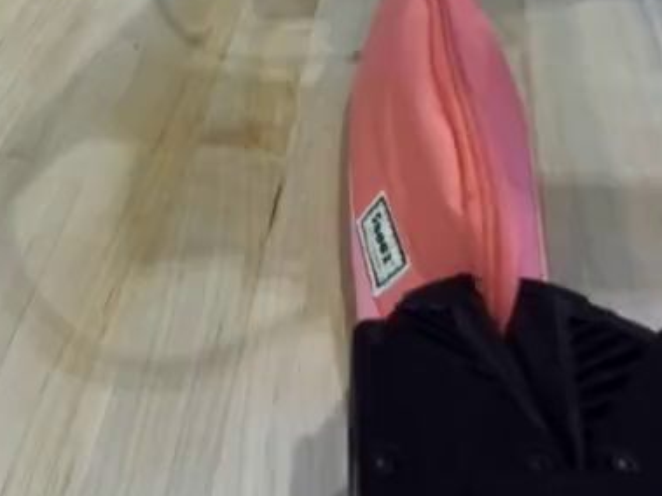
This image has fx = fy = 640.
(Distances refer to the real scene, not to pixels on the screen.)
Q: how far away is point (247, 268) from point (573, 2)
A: approximately 311 millimetres
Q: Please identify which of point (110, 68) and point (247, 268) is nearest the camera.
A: point (247, 268)
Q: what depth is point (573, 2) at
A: approximately 438 millimetres
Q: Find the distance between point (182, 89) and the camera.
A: approximately 350 millimetres
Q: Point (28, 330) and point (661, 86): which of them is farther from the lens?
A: point (661, 86)
